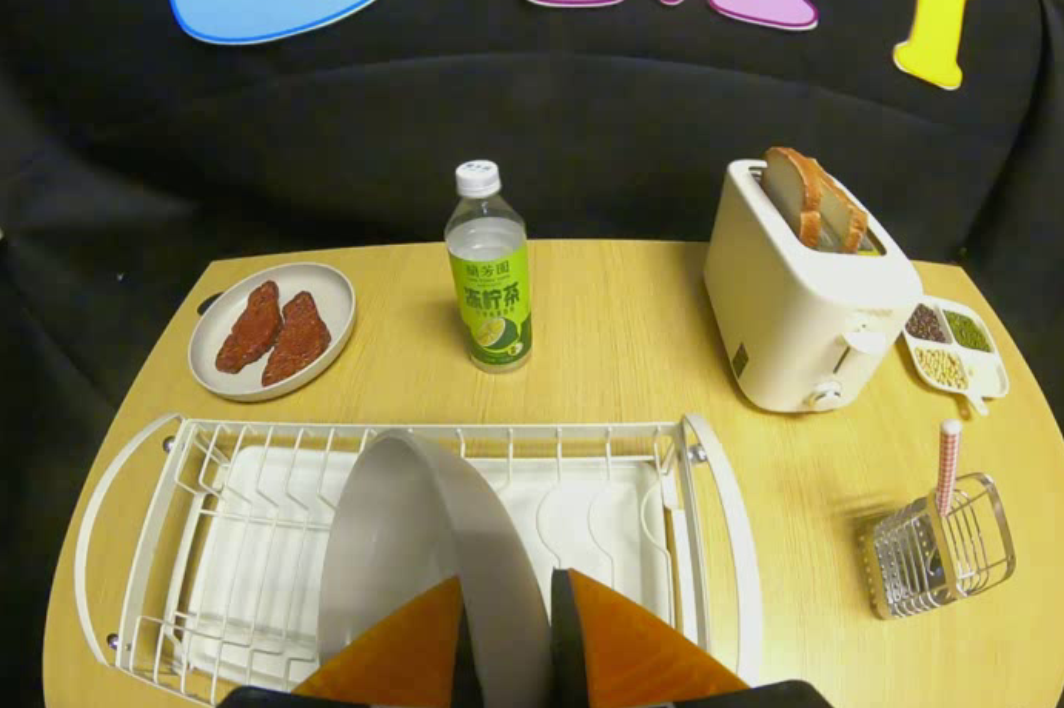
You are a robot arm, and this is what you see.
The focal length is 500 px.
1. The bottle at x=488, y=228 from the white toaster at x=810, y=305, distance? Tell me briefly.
The estimated distance from the white toaster at x=810, y=305 to the bottle at x=488, y=228 is 23.8 cm.
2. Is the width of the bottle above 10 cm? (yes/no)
no
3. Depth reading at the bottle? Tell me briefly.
The distance from the camera to the bottle is 34.7 cm.
